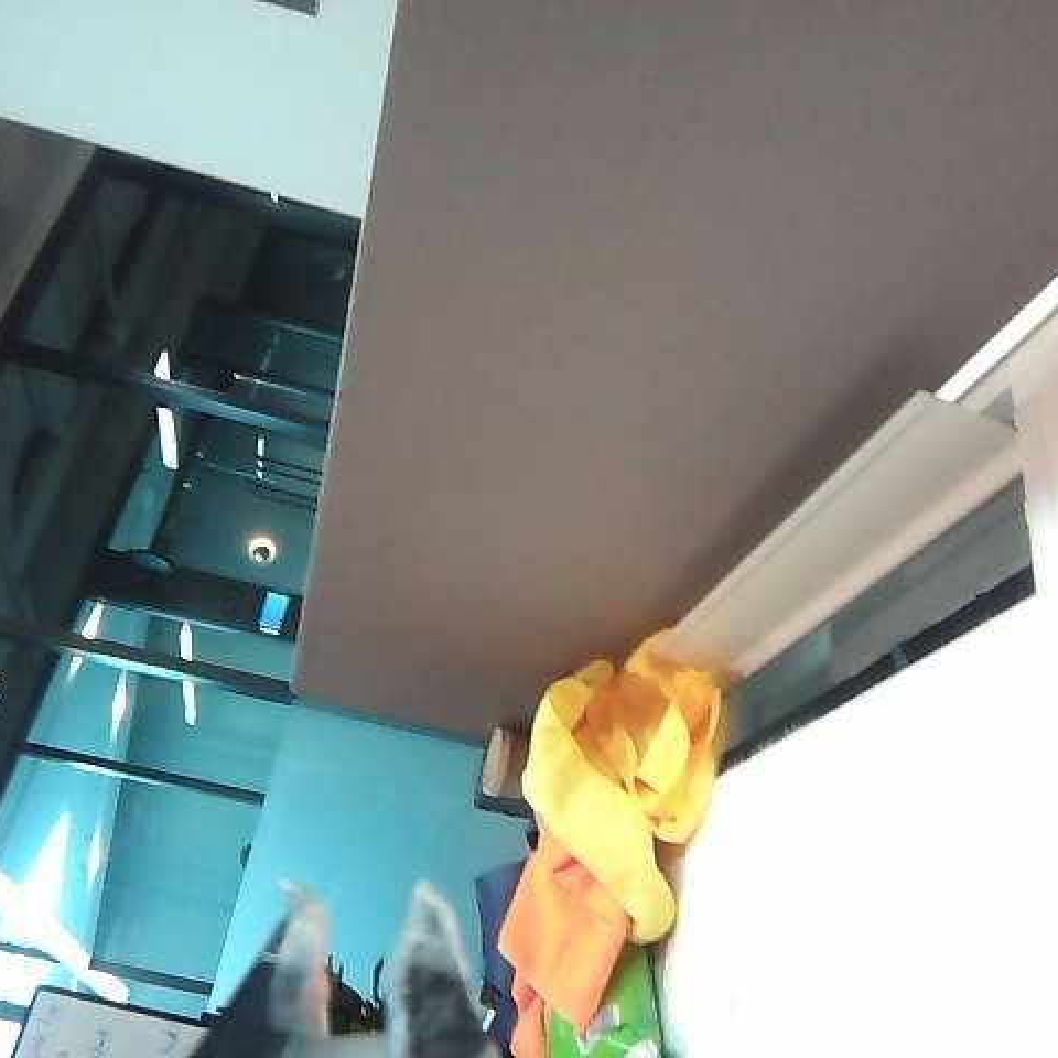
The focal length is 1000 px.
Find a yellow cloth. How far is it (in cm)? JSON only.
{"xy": [627, 743], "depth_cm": 83.3}
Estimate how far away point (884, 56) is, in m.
0.389
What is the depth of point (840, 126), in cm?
41.9
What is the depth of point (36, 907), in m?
4.787
